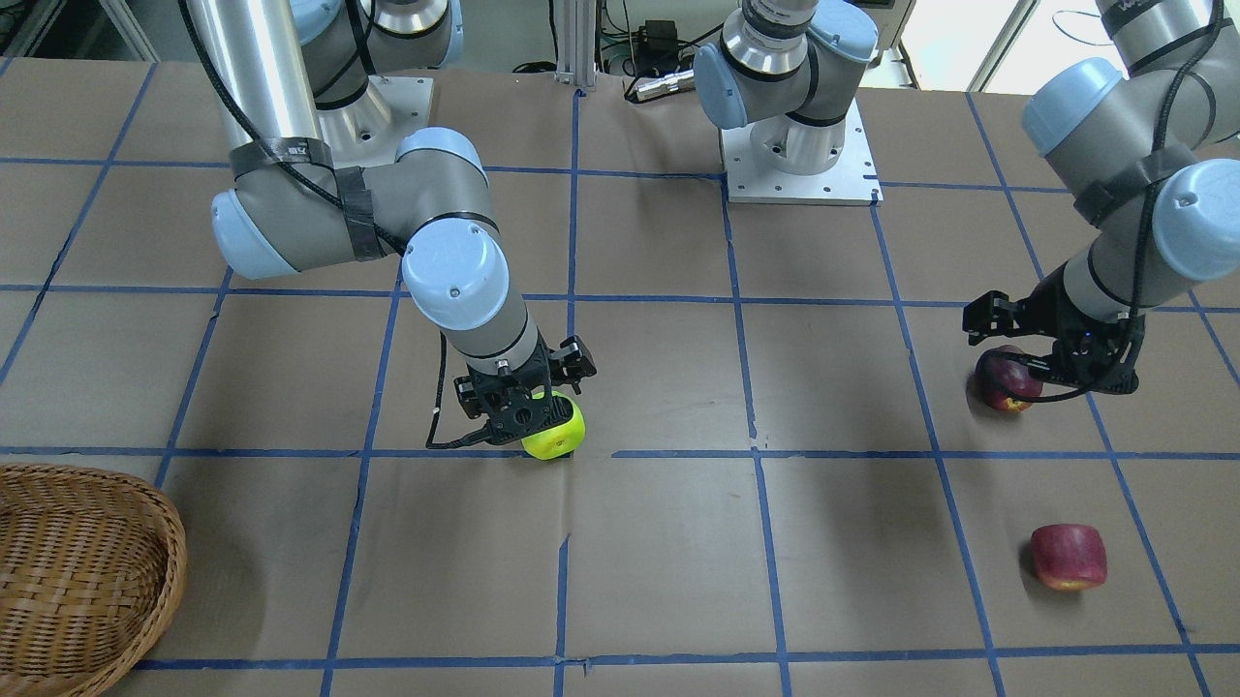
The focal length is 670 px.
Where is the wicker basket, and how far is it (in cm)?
(93, 562), 74.3 cm
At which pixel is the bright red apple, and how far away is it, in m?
(1063, 557), 0.756 m
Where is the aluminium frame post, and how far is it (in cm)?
(576, 18), 108.8 cm
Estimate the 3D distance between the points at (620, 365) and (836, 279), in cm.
35.8
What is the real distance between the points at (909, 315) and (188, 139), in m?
1.161
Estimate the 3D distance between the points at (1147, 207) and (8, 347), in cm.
126.2
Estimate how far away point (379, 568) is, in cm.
77.3
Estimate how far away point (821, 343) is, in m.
0.952
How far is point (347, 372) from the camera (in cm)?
89.7
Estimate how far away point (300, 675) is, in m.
0.715
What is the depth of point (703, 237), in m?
1.041
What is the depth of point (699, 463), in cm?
85.7
